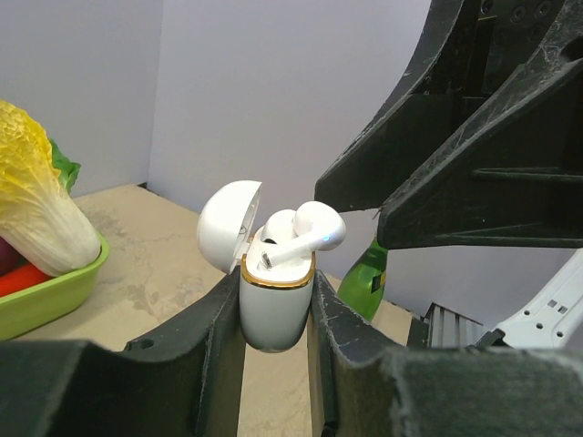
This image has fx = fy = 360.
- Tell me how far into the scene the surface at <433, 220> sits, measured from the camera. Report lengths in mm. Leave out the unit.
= 112
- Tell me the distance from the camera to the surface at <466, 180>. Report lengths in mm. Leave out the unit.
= 111
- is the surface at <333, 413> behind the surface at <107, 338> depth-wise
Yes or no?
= No.
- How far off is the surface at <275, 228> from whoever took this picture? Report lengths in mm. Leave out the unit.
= 123
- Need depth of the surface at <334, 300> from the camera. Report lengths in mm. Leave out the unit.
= 107
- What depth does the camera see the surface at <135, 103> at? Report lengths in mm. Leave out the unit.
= 773
